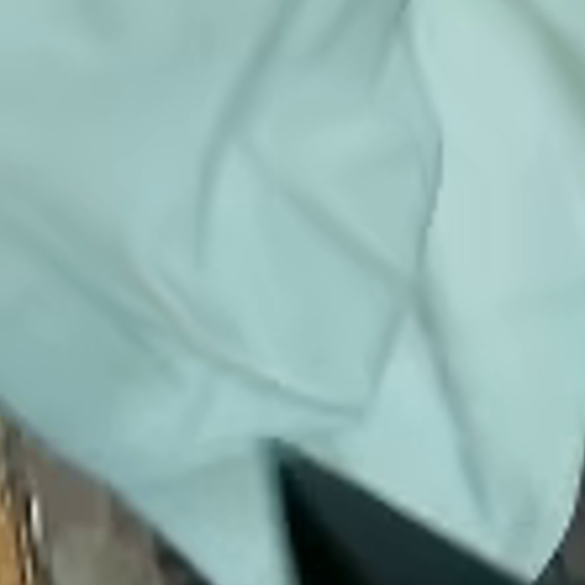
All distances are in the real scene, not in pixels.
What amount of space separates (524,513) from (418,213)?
81 mm

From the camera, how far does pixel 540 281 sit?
308 millimetres

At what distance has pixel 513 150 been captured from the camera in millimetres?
305

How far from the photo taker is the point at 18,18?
28.9cm

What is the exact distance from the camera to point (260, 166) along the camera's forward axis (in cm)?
29.3

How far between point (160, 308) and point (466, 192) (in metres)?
0.080

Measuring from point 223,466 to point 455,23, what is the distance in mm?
120

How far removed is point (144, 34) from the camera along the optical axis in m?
0.291

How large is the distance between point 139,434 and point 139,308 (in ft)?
0.102

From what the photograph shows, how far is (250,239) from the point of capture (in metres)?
0.291

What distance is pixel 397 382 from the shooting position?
1.002 feet

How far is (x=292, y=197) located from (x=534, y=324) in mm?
68

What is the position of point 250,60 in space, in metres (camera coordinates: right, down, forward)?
(-0.010, -0.056, 0.294)

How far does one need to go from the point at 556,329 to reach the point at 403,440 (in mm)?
46

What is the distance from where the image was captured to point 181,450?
0.955ft

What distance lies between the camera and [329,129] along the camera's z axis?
0.298 metres

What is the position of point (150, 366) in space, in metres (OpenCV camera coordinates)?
(-0.034, 0.018, 0.288)

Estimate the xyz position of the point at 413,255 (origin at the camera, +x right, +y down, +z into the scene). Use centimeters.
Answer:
(2.9, -0.9, 30.2)
